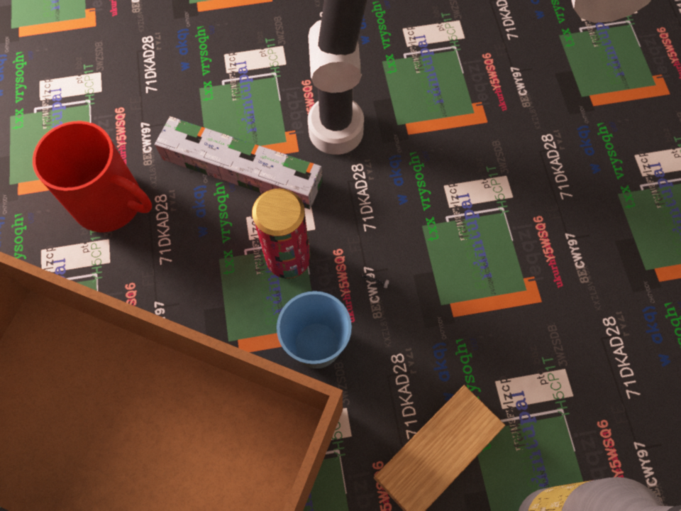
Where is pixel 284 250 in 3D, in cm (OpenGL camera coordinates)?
(-6.0, 0.5, -70.2)

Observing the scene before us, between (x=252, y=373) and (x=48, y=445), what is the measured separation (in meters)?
0.240

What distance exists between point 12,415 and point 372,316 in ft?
1.348

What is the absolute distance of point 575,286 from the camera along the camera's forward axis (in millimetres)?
780

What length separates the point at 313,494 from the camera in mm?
697

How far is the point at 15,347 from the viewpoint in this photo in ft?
2.472

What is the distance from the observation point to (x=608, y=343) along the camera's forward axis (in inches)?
29.73

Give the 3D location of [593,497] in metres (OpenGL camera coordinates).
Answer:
(0.193, -0.185, -0.509)

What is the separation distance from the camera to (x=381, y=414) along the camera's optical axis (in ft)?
2.385

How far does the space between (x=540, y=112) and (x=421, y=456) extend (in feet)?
1.546

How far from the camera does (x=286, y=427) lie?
28.31 inches

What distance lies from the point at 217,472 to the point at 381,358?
21.5 cm

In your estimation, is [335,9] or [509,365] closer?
[335,9]

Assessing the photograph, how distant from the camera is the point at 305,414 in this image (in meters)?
0.724

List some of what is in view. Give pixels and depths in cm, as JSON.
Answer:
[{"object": "mug", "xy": [80, 164], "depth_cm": 80.6}, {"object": "block", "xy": [439, 451], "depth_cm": 68.3}]

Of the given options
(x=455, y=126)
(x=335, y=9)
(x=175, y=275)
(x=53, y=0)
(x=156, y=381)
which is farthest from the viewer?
(x=53, y=0)

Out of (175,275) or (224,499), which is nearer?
(224,499)

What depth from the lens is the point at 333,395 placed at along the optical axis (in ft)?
2.019
